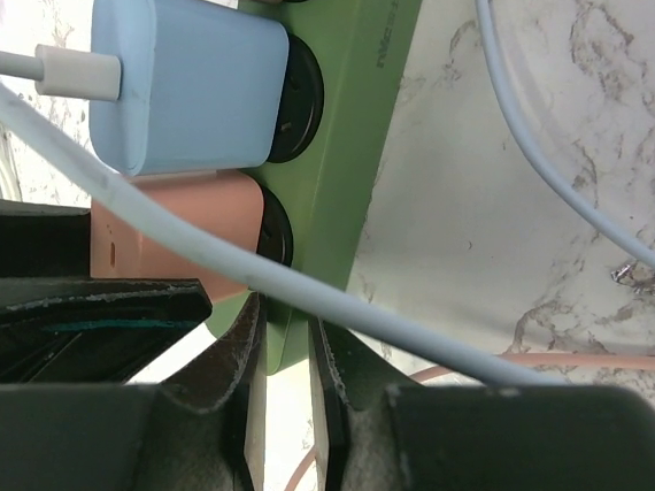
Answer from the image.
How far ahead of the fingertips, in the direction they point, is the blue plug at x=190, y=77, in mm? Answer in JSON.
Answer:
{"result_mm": 13}
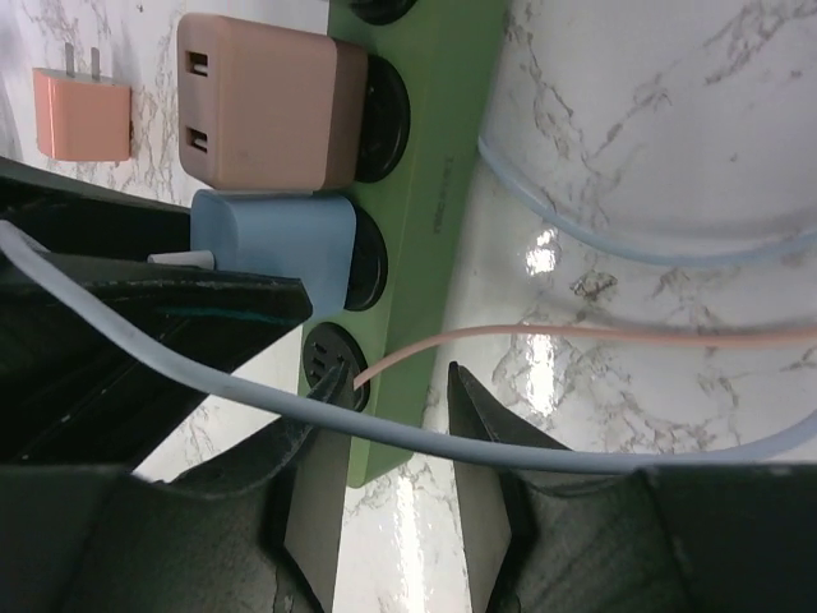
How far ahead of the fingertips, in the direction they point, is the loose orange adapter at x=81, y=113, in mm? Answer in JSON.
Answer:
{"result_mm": 169}
